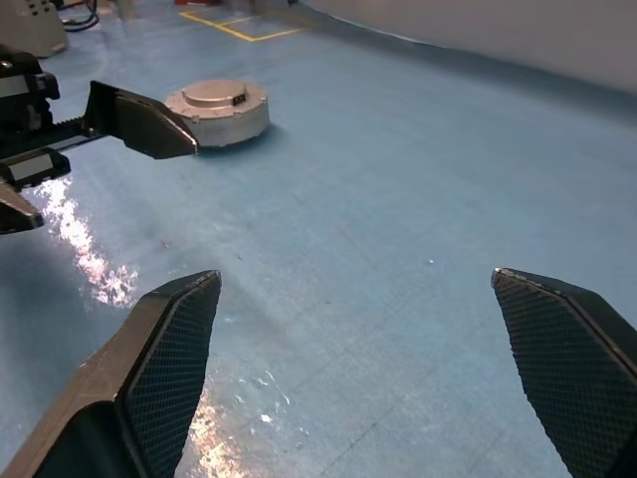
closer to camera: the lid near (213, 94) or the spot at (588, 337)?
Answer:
The spot at (588, 337), by the look of it.
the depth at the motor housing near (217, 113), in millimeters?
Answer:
It's roughly 372 mm from the lens.
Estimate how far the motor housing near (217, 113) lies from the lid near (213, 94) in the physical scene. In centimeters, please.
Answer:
My estimate is 2.7 cm.
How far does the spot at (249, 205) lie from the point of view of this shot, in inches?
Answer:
Roughly 12.6 in.
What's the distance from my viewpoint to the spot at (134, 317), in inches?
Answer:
I'd say 2.9 in.
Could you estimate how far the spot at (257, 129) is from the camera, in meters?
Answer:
It's roughly 0.397 m from the lens.
